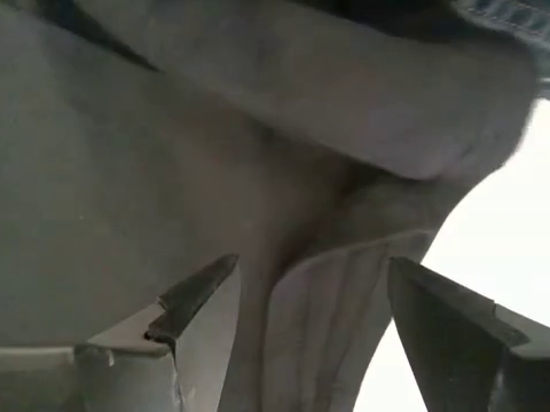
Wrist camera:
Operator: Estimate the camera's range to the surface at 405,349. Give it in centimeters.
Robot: 9.3 cm
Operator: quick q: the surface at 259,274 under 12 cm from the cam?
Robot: no
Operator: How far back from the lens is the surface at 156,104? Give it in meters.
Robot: 0.158 m
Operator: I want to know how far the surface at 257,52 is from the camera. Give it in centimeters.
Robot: 14.2 cm
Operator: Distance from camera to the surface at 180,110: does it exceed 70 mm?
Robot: yes
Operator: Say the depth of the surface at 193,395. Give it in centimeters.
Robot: 6.7 cm
